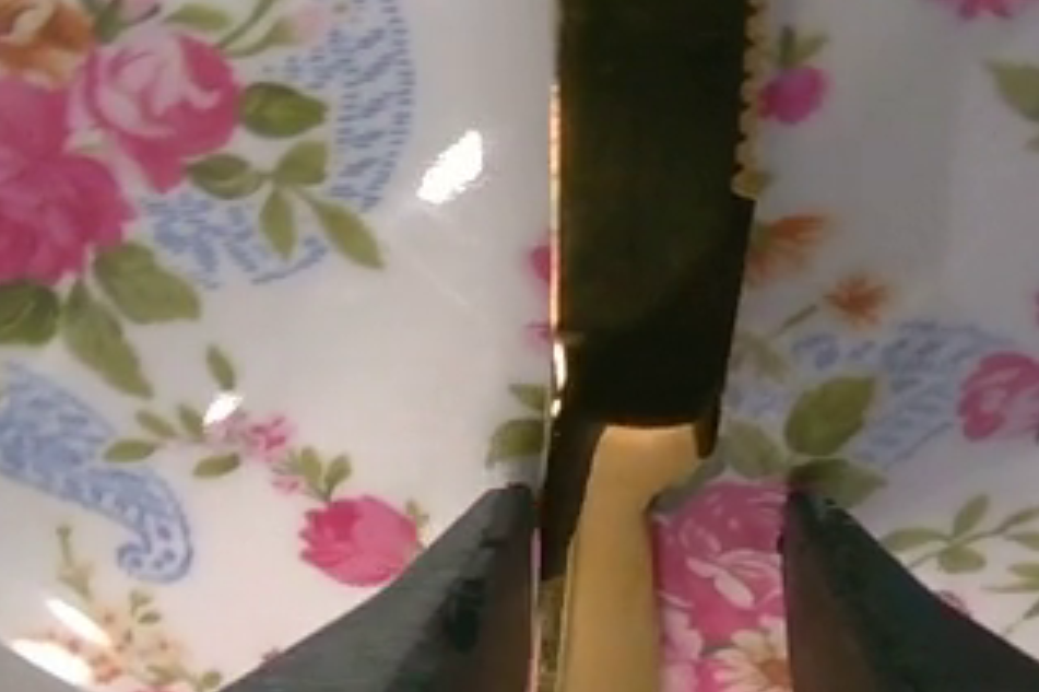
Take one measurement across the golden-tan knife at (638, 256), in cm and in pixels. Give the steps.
True size: about 1.8 cm
Edges: (554, 253), (740, 260)
Size in the image = sqrt((740 - 554)^2 + (260 - 253)^2) = 186 px
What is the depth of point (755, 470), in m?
0.148
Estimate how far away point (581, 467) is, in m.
0.142
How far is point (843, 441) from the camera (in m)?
0.144
